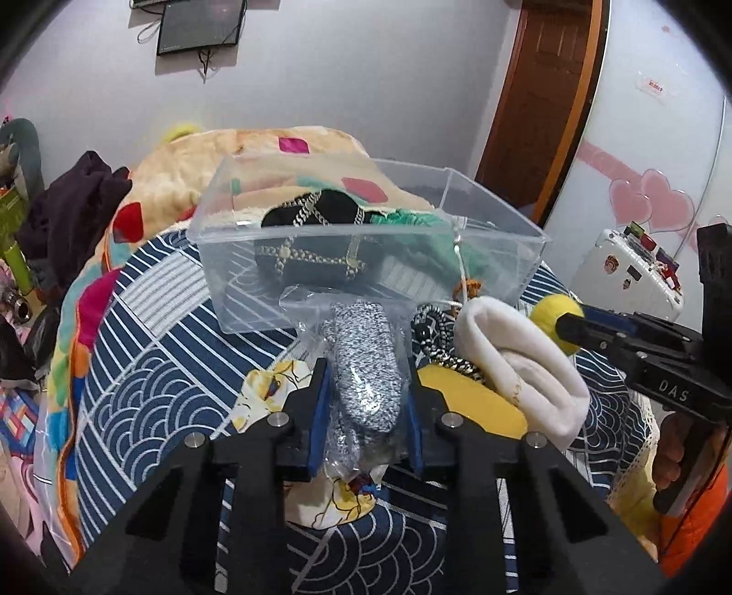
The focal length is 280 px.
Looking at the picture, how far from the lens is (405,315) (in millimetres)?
135

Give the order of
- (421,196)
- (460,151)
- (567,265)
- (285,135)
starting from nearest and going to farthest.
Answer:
1. (421,196)
2. (285,135)
3. (567,265)
4. (460,151)

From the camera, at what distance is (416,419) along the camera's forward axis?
84 mm

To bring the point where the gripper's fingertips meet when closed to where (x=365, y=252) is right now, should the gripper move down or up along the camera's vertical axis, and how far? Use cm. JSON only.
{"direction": "up", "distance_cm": 5.8}

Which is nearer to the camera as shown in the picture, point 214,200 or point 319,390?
point 319,390

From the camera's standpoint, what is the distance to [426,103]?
1.551m

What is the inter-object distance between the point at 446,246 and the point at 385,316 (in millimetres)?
68

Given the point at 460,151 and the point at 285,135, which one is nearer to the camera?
the point at 285,135

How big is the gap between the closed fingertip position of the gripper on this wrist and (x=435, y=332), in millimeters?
43

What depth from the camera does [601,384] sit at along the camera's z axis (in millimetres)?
185

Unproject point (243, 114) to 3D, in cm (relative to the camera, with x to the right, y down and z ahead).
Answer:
(-62.8, -92.7, 111.4)

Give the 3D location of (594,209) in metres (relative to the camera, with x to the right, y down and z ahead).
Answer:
(1.008, -0.382, 0.899)

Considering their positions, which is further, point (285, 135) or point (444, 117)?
point (444, 117)

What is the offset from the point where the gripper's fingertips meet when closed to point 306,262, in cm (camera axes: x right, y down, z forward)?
(-3.1, -5.2, 1.3)

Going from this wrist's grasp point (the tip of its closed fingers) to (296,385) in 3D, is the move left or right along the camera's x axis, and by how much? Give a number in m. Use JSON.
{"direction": "left", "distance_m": 0.035}

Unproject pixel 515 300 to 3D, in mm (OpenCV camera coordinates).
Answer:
(139, 4, 239)

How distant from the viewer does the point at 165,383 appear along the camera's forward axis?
0.414 feet

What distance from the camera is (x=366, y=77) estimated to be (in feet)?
4.147

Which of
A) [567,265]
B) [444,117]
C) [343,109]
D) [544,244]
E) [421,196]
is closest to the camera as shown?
[544,244]

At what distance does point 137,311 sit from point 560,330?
0.296 m

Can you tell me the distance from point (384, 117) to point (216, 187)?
1721 mm

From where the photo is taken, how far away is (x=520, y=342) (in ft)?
0.422

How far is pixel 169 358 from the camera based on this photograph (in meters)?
0.138

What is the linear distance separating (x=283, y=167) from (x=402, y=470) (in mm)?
272

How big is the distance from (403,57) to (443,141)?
0.757m

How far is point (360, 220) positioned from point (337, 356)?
163mm

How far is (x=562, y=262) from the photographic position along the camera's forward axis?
110.9 cm
